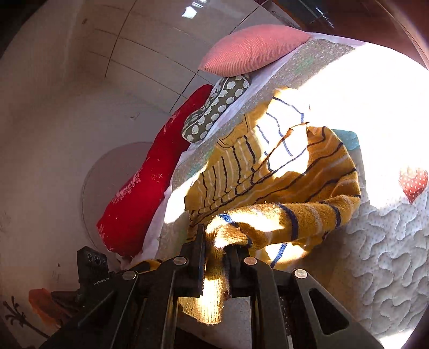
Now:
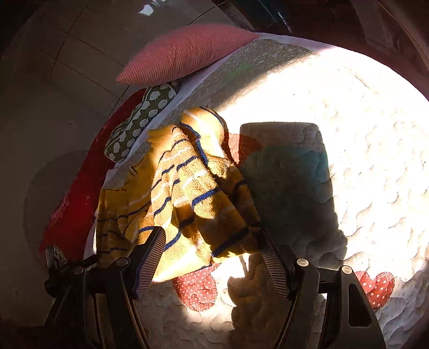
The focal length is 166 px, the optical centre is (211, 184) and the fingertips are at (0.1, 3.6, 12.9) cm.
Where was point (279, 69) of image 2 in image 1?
[338, 63]
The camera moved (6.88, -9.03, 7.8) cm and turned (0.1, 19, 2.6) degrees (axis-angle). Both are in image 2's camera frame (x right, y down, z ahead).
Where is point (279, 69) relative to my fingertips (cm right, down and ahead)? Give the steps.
Same point in image 1: (338, 63)
Lens distortion: too large to triangulate
Depth ≈ 19.0 cm
Right of the camera ≈ 10.3 cm
Down from the camera ≈ -17.4 cm
From the fingertips = (right, down, depth) - fingertips = (10.3, -17.4, 19.0) - (0.1, 3.6, 12.9) = (10.2, -21.0, 6.1) cm
If I closed now, would that point be between the fingertips? no
